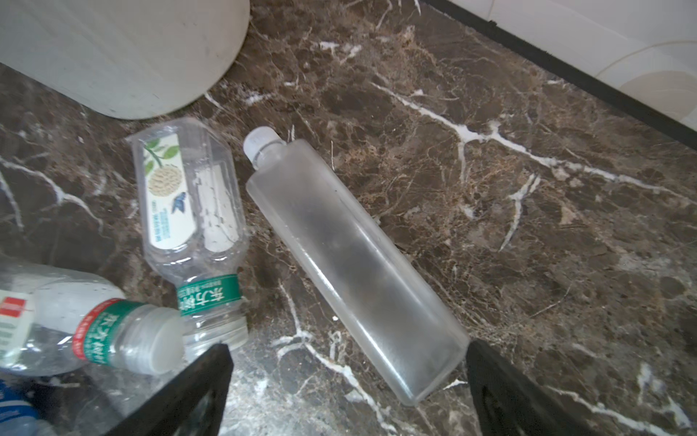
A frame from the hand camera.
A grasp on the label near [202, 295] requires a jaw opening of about 0.02 m.
